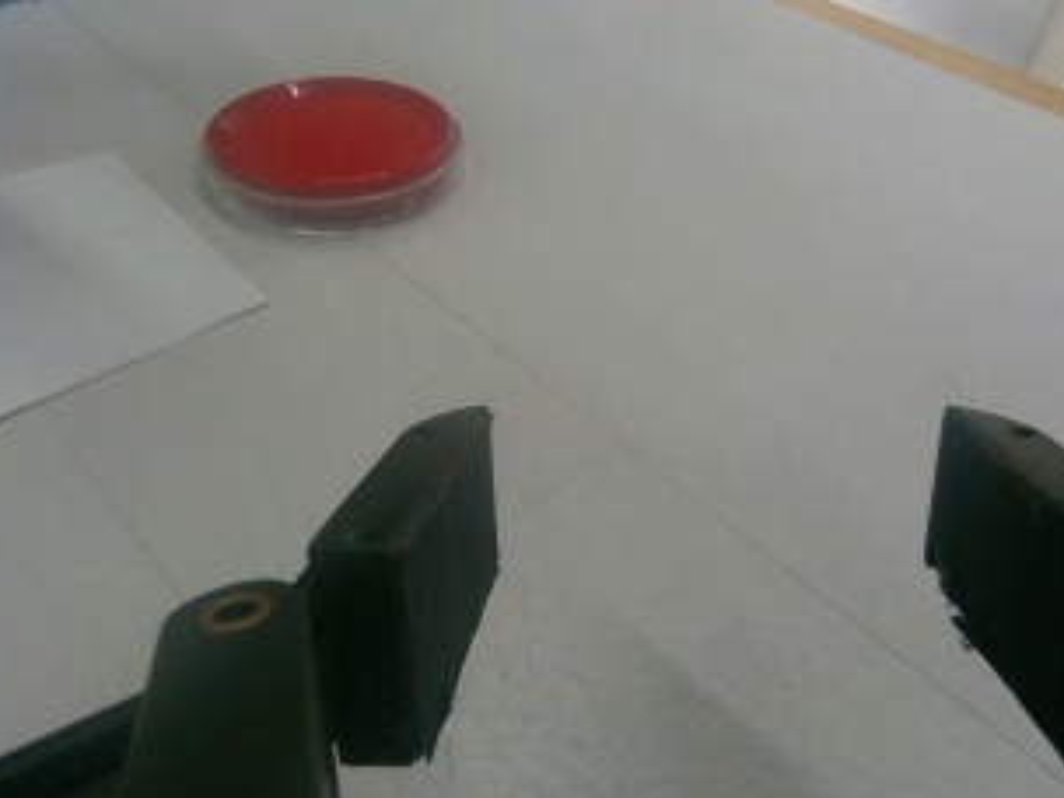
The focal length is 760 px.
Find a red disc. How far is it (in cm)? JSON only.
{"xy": [316, 138], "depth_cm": 24.4}
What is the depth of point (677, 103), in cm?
31.6
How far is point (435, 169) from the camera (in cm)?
23.9
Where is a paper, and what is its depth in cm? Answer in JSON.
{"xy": [68, 278], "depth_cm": 20.4}
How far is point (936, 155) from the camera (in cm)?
30.7
